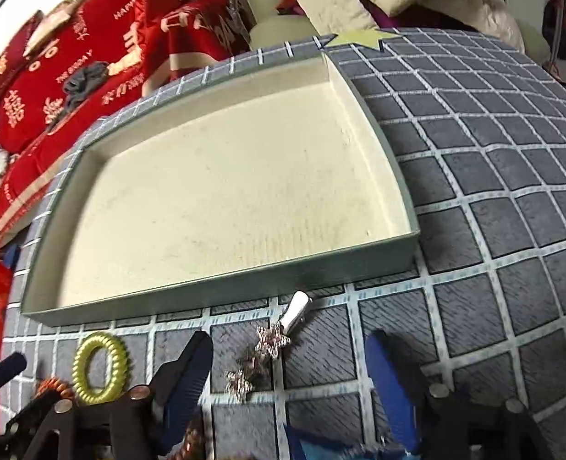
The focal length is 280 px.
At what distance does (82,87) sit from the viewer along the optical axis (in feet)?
3.156

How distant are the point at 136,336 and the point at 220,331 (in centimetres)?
6.2

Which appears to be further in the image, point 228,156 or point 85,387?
point 228,156

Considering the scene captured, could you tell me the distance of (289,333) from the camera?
0.131 meters

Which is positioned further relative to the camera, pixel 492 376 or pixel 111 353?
pixel 111 353

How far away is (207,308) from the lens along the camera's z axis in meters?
0.150

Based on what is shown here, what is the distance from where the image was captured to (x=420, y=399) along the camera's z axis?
6.2 cm

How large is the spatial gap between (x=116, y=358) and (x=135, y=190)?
0.150 meters

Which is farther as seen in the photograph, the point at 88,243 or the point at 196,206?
the point at 88,243

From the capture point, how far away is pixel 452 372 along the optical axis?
99 mm

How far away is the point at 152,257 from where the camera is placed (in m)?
0.180

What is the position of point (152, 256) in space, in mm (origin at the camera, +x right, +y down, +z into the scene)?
(-90, 17, 180)

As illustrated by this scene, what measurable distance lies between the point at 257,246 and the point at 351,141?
102 mm

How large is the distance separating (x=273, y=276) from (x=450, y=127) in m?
0.179

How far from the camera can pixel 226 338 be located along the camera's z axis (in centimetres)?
13.8

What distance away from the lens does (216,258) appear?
165 mm

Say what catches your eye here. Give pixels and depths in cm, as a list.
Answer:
- silver star clip (276,336): 13.0 cm

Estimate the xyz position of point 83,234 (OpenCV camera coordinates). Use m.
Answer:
(-0.194, -0.002, 0.225)
